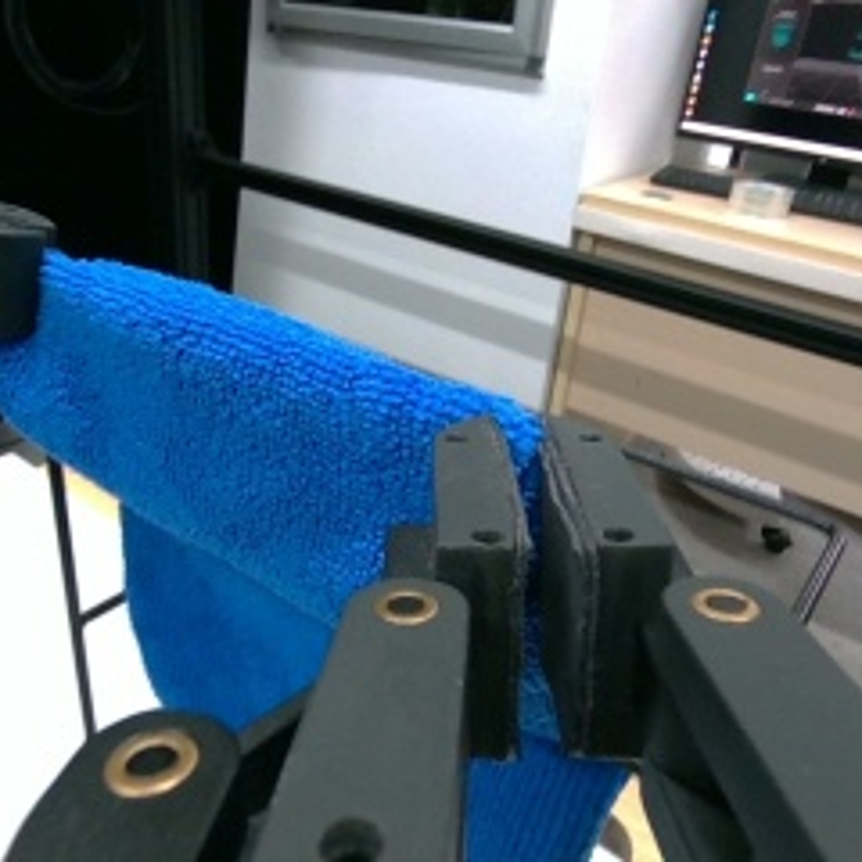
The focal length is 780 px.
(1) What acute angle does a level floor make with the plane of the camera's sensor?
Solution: 59 deg
